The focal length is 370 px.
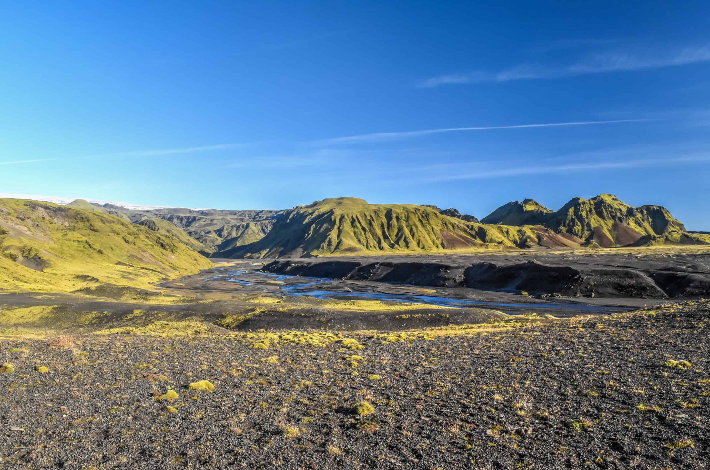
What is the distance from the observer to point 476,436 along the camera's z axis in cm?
1571

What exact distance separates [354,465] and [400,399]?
7.57 meters

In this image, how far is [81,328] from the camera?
51938mm

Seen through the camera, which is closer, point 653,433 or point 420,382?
point 653,433

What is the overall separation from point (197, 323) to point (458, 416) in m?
42.8

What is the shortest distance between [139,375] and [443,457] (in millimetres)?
20628

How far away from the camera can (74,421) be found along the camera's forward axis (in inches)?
674

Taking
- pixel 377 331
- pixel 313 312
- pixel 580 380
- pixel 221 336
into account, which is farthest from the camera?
pixel 313 312

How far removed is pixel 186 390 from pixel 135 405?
306cm

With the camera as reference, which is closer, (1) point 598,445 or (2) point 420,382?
(1) point 598,445

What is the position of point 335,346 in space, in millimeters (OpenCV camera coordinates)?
(-1988, 11149, 36688)

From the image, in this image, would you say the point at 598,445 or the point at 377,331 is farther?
the point at 377,331

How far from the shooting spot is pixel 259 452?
14711 millimetres

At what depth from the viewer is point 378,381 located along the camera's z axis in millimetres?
24266

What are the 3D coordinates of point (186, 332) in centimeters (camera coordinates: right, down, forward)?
(-2091, 1211, 4541)

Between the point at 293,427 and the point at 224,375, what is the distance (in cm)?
1063

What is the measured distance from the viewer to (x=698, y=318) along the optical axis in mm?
41625

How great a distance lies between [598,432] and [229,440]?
52.3 feet

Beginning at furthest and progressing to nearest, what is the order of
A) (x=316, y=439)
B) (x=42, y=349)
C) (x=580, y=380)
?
1. (x=42, y=349)
2. (x=580, y=380)
3. (x=316, y=439)

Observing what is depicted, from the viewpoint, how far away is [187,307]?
66.4m

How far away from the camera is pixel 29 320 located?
177 feet

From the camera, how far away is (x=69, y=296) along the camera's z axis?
234ft

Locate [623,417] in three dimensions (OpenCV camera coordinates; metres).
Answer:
(12.66, 8.61, 17.23)
